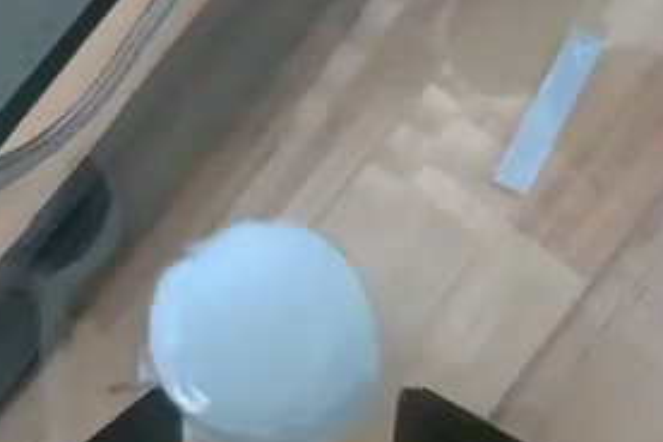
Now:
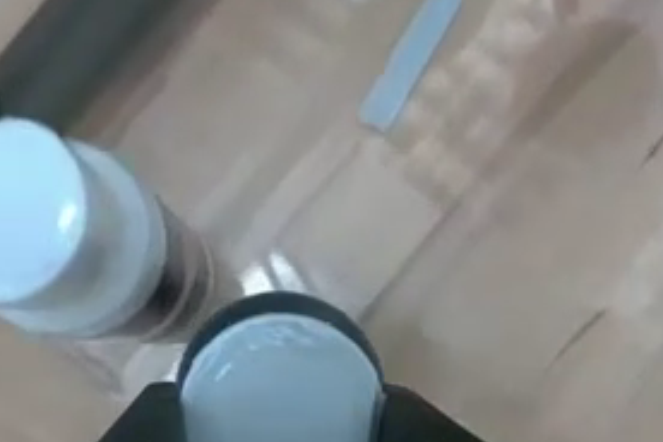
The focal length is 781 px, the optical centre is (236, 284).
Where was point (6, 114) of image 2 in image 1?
[113, 196]
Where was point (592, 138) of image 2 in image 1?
out of view
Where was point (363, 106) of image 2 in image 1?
[497, 170]
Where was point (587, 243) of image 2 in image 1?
out of view
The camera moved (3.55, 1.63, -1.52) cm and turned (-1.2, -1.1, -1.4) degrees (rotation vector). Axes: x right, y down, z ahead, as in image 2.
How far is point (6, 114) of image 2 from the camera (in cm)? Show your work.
Same point in image 1: (113, 196)
Lens distortion: small
Without the rotation = (113, 196) rotated by (1.2, 1.1, 1.4) degrees = (130, 177)
Shift in x = 130 - 6 = 124 px
Pixels from centre = 130 - 236 = -106 px
Depth = (focal length * move right - pixels from centre * move ahead) / shift = (781 * 3.55 - (-106) * (-1.52)) / 124 = (2772.55 - 161.12) / 124 = 2611.43 / 124 = 21.1 cm
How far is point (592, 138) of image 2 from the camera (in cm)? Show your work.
Same point in image 1: out of view, so can't triangulate
Depth by eye: about 19.9 cm
